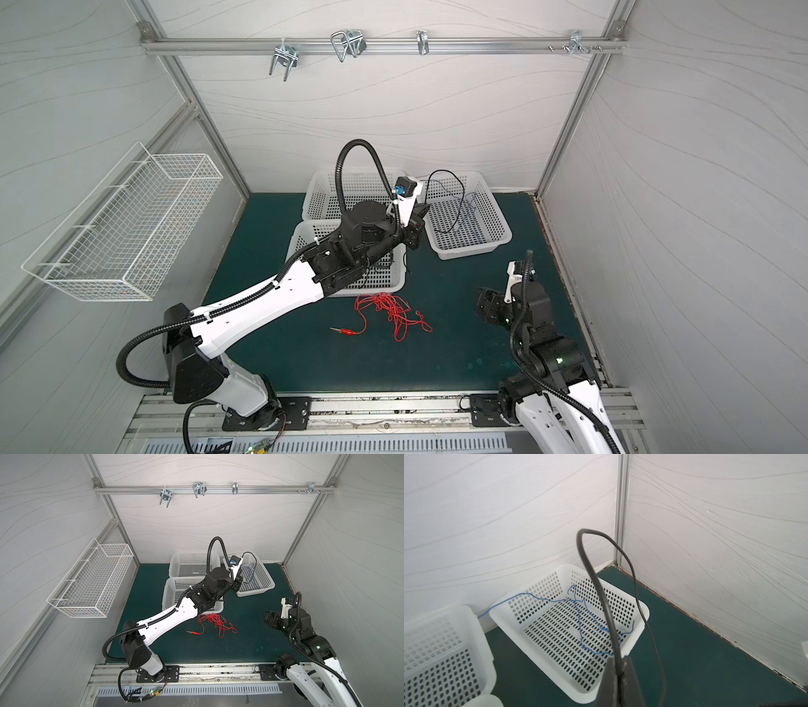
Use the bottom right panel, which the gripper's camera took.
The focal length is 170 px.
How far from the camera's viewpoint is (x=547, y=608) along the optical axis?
574 millimetres

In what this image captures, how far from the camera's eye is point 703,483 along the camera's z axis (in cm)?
42.9

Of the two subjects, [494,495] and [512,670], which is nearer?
[494,495]

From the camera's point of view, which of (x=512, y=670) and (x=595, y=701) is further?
(x=512, y=670)

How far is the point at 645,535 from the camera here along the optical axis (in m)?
0.65

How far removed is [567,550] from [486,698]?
1.370 ft

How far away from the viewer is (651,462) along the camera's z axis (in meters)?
0.52

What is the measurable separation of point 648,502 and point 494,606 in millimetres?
555

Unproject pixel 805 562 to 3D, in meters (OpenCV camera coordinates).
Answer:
(0.437, -0.036, 0.340)

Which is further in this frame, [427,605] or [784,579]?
[427,605]

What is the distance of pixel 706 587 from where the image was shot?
53.9 cm

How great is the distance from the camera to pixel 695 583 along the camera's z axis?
0.56 m

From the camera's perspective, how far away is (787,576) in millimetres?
372

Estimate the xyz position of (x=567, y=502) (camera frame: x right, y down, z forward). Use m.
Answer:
(-0.116, -0.223, 0.514)

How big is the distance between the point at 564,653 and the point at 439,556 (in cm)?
34.6

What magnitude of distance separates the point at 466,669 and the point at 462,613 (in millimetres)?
124

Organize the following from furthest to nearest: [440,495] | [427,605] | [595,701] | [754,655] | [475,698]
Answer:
1. [754,655]
2. [427,605]
3. [440,495]
4. [475,698]
5. [595,701]

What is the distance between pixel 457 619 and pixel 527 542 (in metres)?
0.24

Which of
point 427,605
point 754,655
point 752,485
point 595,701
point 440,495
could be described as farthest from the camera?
point 754,655

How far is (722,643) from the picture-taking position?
48.5cm

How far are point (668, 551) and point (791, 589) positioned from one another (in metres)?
0.33

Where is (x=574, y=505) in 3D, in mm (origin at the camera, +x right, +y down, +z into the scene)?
(-99, -224, 536)

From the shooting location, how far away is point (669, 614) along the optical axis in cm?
56.7
